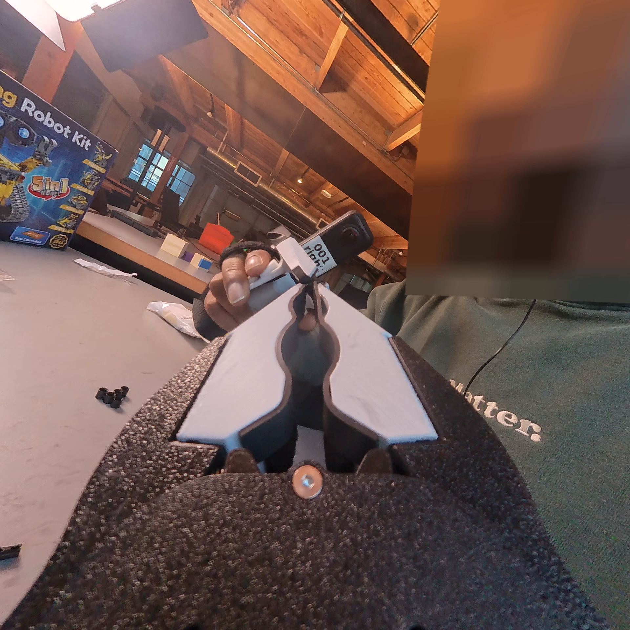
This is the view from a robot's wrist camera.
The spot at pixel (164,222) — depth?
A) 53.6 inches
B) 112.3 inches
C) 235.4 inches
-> B
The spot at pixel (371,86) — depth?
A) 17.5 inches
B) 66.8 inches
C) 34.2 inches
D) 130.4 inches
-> D
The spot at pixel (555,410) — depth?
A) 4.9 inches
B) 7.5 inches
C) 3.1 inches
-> B
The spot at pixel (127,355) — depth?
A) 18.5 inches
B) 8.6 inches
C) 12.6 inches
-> C
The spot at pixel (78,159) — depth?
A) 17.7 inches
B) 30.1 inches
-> A
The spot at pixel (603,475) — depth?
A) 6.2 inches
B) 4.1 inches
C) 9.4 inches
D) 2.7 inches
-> A
